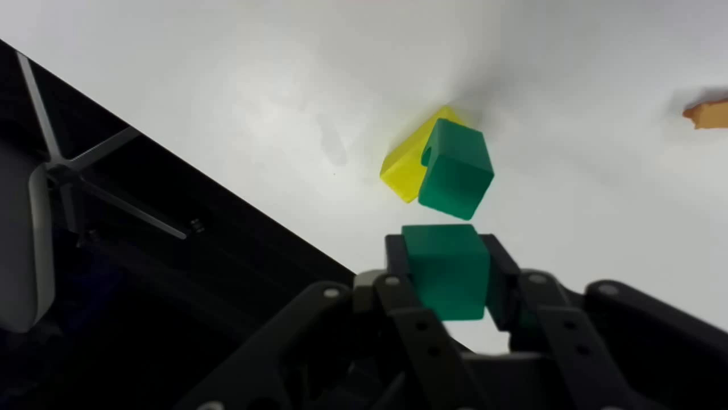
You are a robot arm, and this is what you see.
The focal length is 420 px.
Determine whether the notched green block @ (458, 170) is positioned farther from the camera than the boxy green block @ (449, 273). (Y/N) Y.
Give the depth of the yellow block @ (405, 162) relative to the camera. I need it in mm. 269mm.
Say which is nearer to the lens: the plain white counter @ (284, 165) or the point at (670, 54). The point at (670, 54).
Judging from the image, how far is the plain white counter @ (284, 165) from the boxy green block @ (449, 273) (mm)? 199mm.
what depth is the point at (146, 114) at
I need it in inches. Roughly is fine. 12in.
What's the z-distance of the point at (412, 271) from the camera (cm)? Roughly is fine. 15cm.
